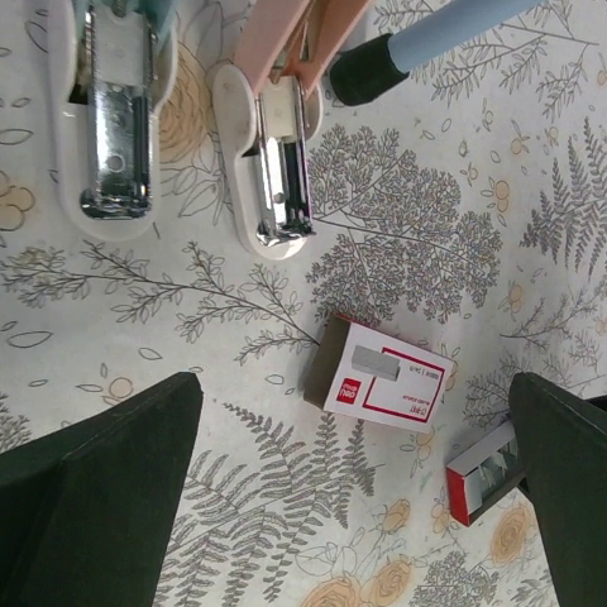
the pink stapler seen at (267, 95) distance (gripper tips) = 93 mm
